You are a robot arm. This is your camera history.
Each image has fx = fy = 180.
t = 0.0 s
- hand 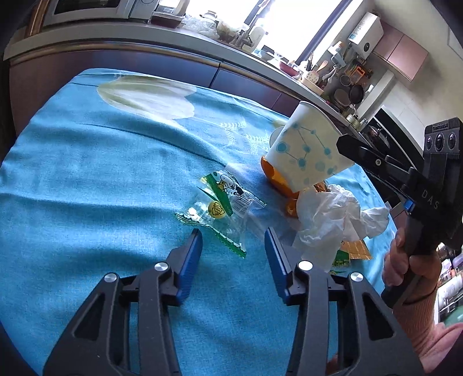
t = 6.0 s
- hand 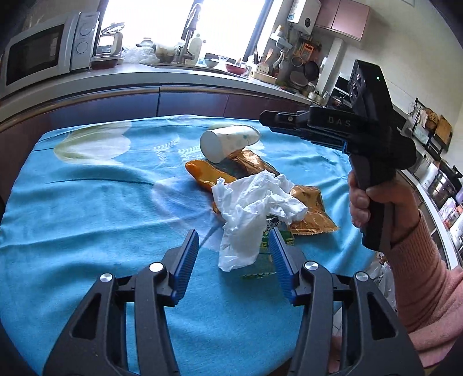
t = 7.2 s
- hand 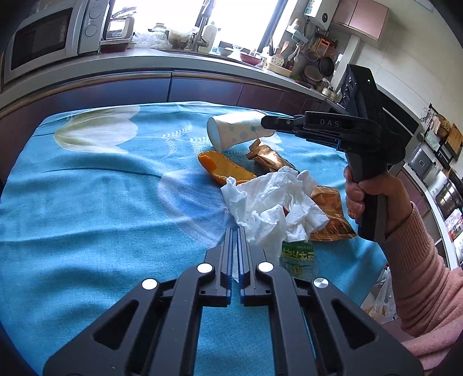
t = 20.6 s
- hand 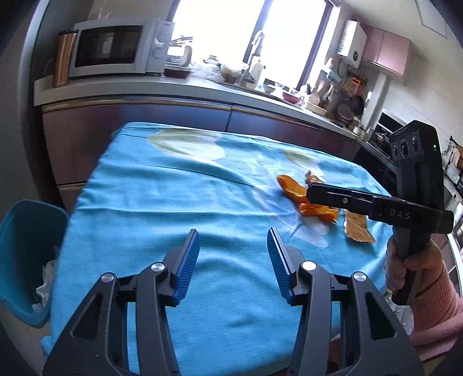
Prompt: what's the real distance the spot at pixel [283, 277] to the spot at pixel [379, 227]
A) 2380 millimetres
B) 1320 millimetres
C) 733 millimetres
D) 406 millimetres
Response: D) 406 millimetres

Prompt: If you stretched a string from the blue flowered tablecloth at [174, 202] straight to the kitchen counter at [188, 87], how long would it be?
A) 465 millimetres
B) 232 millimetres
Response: A) 465 millimetres

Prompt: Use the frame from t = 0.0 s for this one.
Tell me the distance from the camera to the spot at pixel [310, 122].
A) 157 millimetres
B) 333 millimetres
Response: A) 157 millimetres

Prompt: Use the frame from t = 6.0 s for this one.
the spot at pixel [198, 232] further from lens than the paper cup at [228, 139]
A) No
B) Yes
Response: A) No

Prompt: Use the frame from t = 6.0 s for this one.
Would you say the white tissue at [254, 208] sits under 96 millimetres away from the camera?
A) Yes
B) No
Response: B) No

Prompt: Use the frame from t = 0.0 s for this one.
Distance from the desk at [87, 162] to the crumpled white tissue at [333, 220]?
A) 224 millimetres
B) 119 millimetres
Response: A) 224 millimetres

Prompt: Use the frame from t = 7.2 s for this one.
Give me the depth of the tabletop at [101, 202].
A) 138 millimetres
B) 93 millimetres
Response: A) 138 millimetres

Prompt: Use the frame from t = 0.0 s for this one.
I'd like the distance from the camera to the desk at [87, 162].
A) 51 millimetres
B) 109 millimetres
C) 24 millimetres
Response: B) 109 millimetres

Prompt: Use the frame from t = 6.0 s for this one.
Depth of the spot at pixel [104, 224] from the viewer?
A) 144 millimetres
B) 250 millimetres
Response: A) 144 millimetres

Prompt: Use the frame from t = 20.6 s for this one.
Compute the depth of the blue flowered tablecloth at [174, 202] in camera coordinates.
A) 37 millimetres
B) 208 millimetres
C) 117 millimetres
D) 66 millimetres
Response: B) 208 millimetres

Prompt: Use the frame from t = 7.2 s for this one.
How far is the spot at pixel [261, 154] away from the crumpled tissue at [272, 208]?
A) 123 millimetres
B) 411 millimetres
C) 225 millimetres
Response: A) 123 millimetres

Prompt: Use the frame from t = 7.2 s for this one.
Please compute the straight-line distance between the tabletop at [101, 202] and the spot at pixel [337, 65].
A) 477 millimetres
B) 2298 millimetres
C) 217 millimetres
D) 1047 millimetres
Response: B) 2298 millimetres

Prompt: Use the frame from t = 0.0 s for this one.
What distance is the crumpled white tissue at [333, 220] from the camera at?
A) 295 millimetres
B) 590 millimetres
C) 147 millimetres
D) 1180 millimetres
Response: C) 147 millimetres

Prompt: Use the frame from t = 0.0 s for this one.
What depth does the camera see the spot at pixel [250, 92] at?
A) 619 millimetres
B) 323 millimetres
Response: A) 619 millimetres

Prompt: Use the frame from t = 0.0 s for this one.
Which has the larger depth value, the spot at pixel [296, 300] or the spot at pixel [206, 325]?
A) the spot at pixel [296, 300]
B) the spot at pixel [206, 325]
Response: B) the spot at pixel [206, 325]

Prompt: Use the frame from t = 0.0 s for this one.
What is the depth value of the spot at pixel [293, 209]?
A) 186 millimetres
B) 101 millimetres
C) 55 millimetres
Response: A) 186 millimetres

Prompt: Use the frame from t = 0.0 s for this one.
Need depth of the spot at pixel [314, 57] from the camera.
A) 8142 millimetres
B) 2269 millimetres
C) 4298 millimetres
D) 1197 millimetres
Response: D) 1197 millimetres

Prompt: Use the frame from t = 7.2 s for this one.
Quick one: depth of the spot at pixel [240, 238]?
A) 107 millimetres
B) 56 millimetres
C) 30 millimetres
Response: A) 107 millimetres

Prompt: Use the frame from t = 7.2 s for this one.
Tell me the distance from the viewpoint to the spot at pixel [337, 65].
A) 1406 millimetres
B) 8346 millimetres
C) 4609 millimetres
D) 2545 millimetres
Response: A) 1406 millimetres

